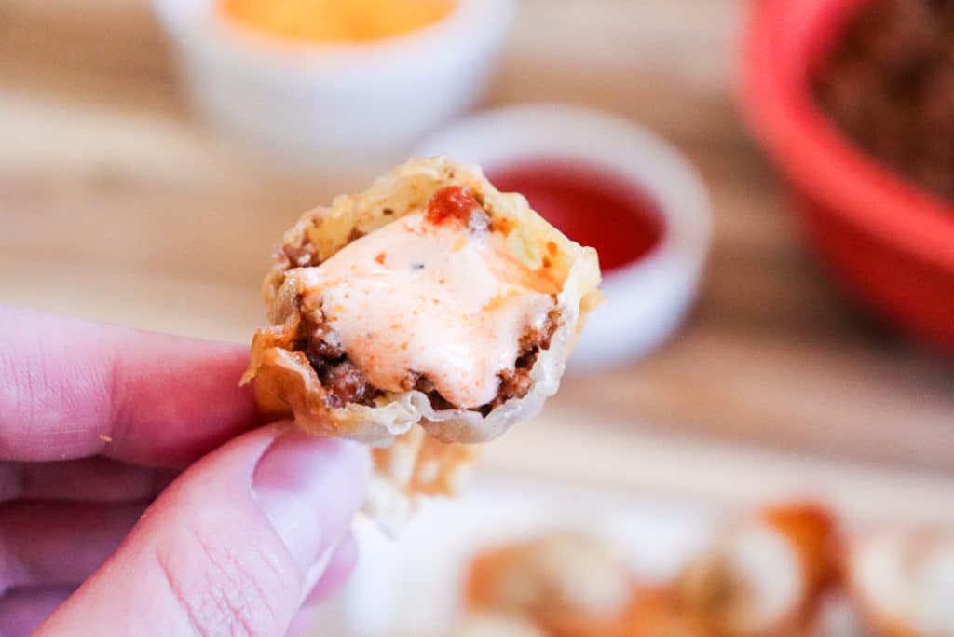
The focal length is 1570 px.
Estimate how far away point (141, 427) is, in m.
0.253
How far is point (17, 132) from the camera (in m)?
0.402
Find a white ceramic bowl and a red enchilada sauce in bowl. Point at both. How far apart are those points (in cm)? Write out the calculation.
White ceramic bowl: at (633, 161), depth ≈ 36.0 cm
Red enchilada sauce in bowl: at (586, 205), depth ≈ 36.2 cm
Difference in the image plane ≈ 1.5 cm
Depth difference = 36.2 − 36.0 = 0.2 cm
Total distance = √(difference in the image plane² + depth difference²) = √(1.5² + 0.2²) = 1.5 cm
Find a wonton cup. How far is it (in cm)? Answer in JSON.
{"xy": [394, 404], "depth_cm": 20.9}
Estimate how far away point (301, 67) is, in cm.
35.7
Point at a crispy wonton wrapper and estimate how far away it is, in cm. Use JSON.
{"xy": [414, 407], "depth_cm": 21.1}
